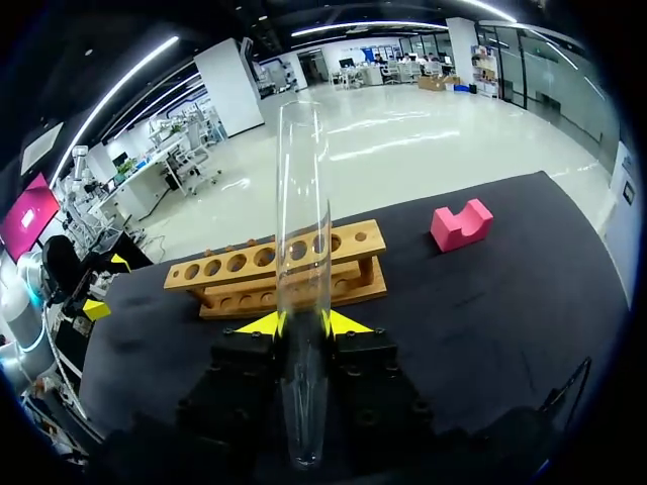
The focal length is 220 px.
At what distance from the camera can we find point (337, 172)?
6.769 ft

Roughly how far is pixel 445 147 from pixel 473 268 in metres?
2.48

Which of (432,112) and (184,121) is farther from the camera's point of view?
(184,121)

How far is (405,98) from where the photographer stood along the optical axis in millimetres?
3571

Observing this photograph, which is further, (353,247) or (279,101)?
(279,101)

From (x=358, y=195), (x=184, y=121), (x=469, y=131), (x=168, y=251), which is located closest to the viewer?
(x=358, y=195)

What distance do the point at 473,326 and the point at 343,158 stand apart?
2.32 m

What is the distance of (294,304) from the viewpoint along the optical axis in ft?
0.29

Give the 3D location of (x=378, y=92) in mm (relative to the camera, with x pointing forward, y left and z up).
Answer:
(4263, -1704, 3565)

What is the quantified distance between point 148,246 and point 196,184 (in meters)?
1.21

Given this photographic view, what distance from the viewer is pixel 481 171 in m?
1.52

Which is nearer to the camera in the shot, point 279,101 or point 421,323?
point 421,323

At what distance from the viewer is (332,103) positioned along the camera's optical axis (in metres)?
4.12

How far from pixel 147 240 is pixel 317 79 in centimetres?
609.3

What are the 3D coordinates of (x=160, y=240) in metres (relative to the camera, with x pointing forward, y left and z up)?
(2.114, 1.801, -0.070)

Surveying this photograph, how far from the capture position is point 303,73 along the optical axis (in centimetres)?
498.6

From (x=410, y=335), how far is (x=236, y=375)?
0.588 feet

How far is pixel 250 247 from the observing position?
0.22 meters

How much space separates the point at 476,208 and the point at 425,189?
1.56 meters

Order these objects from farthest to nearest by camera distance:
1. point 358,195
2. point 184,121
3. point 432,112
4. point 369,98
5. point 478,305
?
1. point 369,98
2. point 184,121
3. point 432,112
4. point 358,195
5. point 478,305

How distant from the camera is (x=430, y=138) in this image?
85.79 inches

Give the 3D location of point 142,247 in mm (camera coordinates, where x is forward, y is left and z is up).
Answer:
(2173, 2213, -156)

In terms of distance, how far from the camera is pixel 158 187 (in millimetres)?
3085
